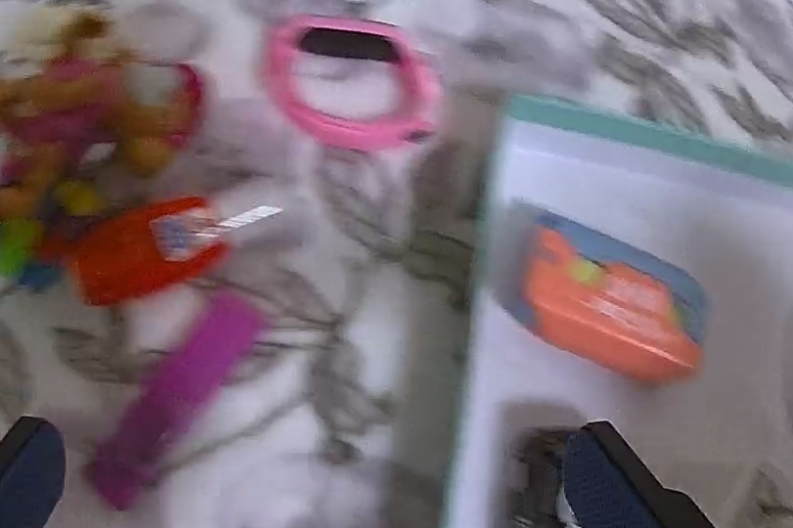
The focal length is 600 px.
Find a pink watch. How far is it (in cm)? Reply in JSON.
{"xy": [353, 81], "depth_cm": 22.5}
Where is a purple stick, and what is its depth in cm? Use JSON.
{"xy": [182, 414], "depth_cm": 17.8}
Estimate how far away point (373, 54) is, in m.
0.221
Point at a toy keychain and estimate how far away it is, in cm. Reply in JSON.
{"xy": [74, 125], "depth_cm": 16.9}
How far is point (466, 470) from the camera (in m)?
0.176
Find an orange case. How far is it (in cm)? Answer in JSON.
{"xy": [617, 316], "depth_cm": 16.9}
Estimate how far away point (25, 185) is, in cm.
16.9
